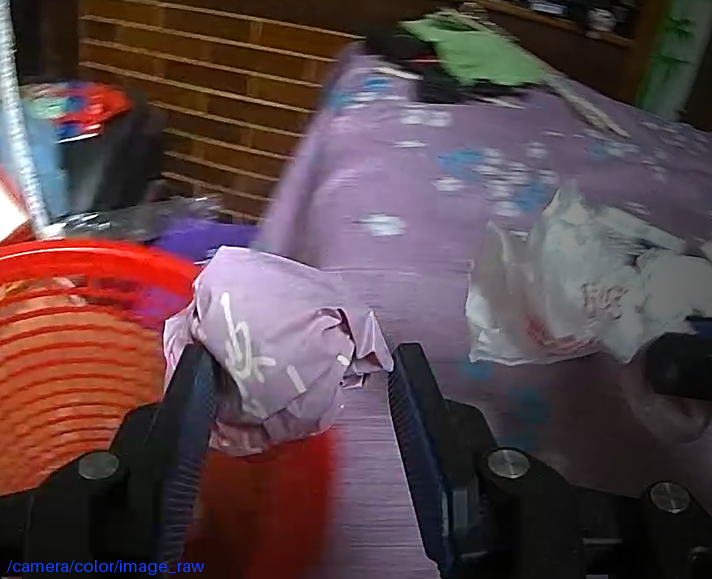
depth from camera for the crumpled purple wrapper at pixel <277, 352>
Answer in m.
0.118

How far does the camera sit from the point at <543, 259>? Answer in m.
0.150

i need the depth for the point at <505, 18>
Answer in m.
0.848

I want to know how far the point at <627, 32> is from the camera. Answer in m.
0.886

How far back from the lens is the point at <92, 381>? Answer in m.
0.275

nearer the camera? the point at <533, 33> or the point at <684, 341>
point at <684, 341>

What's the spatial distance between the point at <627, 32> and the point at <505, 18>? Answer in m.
0.272

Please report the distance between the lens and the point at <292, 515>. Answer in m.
0.188

